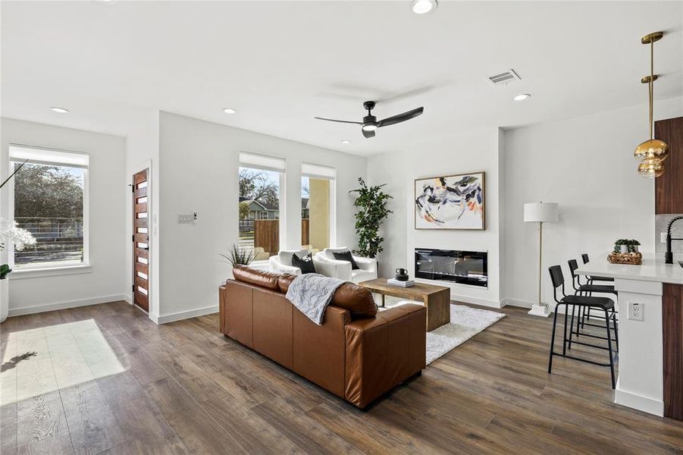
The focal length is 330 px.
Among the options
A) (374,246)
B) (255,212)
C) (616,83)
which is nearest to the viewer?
(616,83)

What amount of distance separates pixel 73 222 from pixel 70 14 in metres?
3.99

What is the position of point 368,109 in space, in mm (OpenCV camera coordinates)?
(330, -1464, 4043)

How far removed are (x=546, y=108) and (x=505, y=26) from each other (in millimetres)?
2268

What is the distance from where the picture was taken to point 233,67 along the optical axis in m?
3.13

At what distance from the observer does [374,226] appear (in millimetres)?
6648

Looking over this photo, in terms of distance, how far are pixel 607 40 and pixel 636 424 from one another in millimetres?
2867

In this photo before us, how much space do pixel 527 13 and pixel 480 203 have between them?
3162 millimetres

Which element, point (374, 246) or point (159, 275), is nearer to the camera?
point (159, 275)

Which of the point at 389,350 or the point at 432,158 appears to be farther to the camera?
the point at 432,158

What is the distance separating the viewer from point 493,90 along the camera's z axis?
12.0 feet

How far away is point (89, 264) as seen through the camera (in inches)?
208

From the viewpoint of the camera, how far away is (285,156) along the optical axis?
5.77 meters

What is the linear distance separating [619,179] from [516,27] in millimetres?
3038

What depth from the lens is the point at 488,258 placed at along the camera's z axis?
5105 mm

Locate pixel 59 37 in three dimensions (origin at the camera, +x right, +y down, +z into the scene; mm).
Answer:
(-2252, -1517, 2600)

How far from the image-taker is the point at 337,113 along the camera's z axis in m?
4.37

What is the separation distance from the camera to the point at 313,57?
2922 millimetres

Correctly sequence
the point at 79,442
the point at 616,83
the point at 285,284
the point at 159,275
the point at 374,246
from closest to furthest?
the point at 79,442
the point at 285,284
the point at 616,83
the point at 159,275
the point at 374,246

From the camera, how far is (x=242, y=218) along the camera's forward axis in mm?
5324

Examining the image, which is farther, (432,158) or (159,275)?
(432,158)

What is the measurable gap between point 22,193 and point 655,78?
807 centimetres

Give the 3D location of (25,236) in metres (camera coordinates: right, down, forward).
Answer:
(-3.48, 0.10, 3.58)
